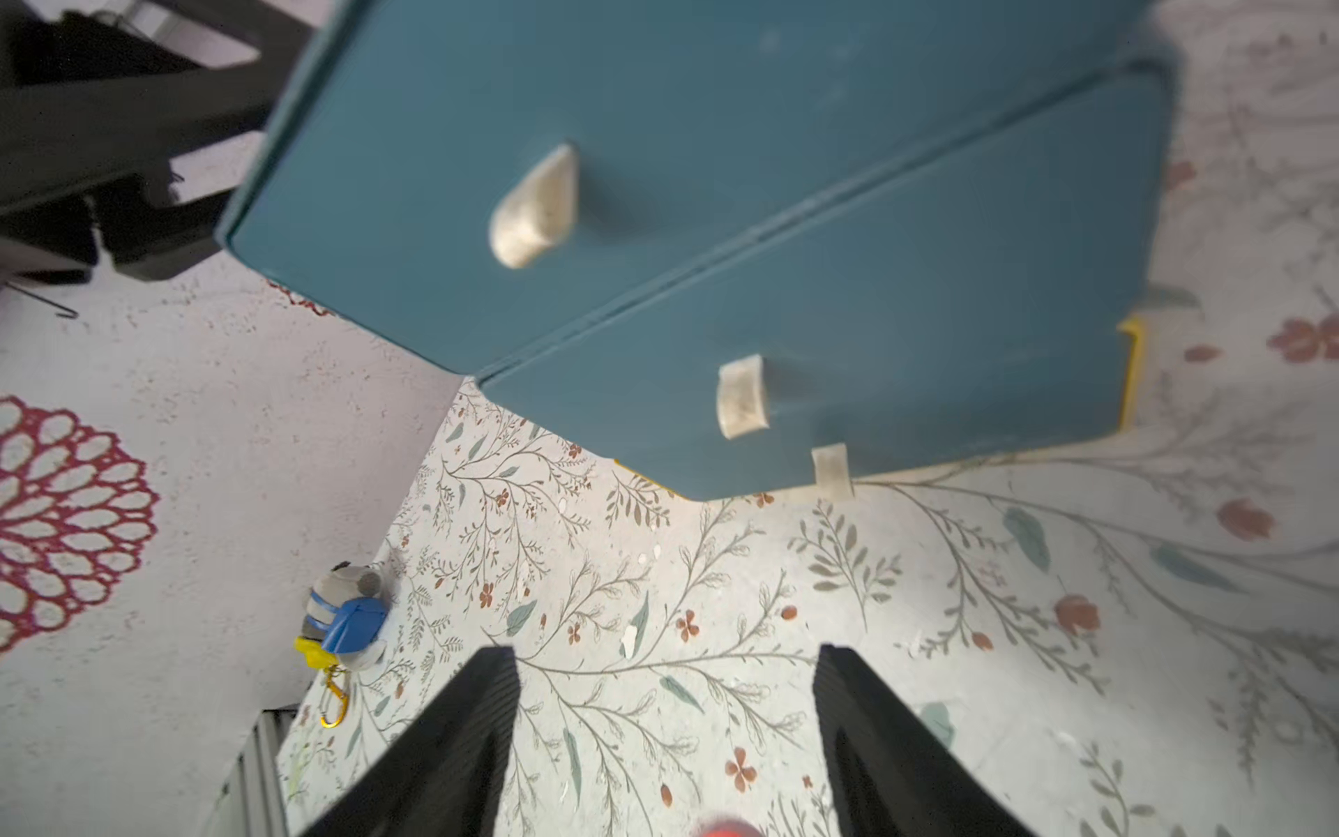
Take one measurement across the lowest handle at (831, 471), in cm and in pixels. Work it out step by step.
Real size: about 2.1 cm
Endpoints: (827, 445), (836, 500)
Size in pixels = sqrt((836 - 827)^2 + (500 - 445)^2) = 56 px
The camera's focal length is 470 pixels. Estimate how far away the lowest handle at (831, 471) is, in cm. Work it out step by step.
Distance from the camera = focal length * real size / size in pixels = 470 * 2.1 / 56 = 17.6 cm
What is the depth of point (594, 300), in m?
0.127
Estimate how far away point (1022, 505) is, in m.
0.181
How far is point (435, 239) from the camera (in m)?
0.114
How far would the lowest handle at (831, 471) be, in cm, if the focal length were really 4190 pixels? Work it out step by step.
Distance from the camera = focal length * real size / size in pixels = 4190 * 2.1 / 56 = 157.1 cm
